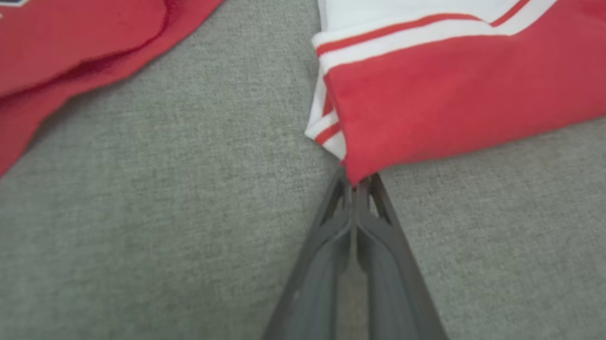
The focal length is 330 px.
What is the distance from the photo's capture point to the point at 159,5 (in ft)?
0.377

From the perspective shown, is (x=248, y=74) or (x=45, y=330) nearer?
(x=45, y=330)

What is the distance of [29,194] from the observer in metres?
0.096

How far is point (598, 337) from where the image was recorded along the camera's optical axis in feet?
0.322

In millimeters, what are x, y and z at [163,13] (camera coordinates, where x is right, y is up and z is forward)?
(-48, 55, 116)

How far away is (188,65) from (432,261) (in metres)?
0.104

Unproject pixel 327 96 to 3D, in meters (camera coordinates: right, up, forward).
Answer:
(0.008, 0.026, 0.114)

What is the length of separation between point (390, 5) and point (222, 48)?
74 mm

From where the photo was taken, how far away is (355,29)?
11.7 centimetres

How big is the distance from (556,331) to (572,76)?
107mm

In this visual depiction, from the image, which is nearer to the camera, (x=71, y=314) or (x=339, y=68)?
(x=71, y=314)

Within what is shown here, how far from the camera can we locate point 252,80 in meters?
0.117

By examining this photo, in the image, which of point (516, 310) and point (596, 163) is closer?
point (516, 310)

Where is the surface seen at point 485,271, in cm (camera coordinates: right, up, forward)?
(5.8, -3.3, 10.1)

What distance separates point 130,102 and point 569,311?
0.157m

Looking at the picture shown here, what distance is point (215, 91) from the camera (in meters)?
0.114

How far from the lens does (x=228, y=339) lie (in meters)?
0.089

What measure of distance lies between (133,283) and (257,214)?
0.113 ft

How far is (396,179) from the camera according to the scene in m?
0.108

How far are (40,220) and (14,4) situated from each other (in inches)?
2.90

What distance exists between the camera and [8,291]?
8.8 cm
